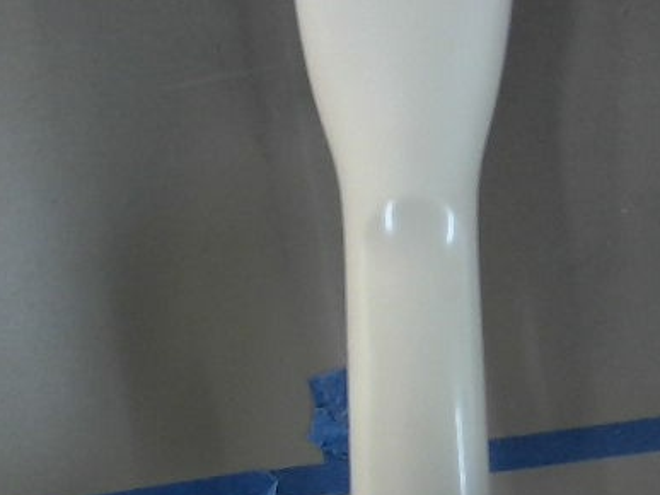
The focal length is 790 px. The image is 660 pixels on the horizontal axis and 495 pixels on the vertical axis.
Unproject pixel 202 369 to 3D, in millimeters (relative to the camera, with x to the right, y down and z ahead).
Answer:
(-35, 34, 219)

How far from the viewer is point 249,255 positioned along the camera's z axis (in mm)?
212

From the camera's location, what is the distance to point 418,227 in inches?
5.84

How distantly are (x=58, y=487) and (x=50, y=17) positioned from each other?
0.428ft

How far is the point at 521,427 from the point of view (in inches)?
8.39

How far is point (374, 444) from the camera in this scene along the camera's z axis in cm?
14.4

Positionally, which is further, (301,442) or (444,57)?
(301,442)

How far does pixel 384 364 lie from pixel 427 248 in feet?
0.076

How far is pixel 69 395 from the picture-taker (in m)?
0.224

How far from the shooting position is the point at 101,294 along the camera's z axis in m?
0.217

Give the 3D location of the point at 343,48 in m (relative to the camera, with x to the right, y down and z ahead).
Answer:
(0.003, -0.038, 0.154)

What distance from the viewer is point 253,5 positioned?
0.655 ft

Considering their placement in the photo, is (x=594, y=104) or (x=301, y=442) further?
(x=301, y=442)

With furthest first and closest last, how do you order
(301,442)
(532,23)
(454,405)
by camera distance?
1. (301,442)
2. (532,23)
3. (454,405)

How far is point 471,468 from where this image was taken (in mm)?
143

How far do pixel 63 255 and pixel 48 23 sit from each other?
60 millimetres

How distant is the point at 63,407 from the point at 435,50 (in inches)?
5.78

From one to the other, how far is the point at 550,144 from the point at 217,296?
96 mm

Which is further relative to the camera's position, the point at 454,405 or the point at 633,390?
the point at 633,390

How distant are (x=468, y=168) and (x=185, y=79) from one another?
86mm

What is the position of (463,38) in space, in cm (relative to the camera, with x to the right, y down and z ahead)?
(2.5, -4.0, 15.1)

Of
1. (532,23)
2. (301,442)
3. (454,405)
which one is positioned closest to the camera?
(454,405)

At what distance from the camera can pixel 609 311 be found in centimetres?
20.6
